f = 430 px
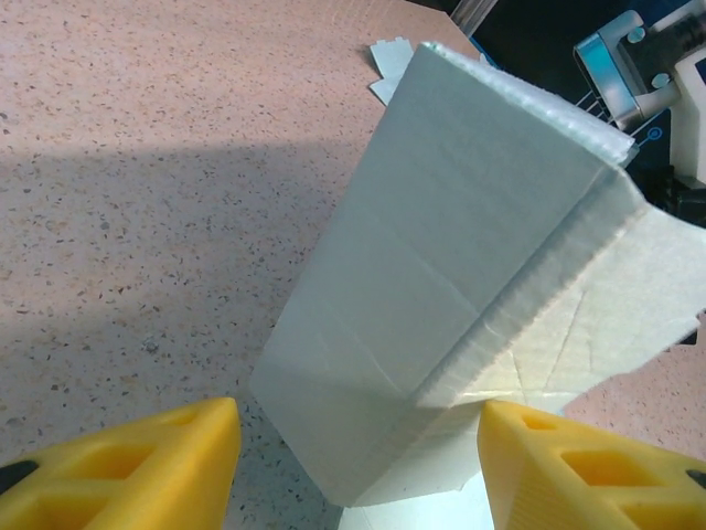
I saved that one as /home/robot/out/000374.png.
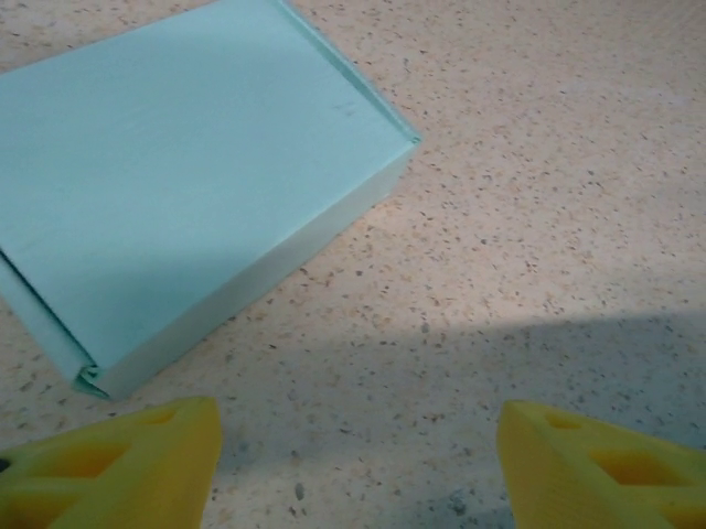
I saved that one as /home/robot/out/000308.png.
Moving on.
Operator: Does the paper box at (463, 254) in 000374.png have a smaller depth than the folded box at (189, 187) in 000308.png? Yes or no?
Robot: yes
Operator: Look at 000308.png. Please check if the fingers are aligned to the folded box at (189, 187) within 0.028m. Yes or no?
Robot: no
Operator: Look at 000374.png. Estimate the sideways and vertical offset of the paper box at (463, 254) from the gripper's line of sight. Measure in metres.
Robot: right by 0.019m, then up by 0.038m
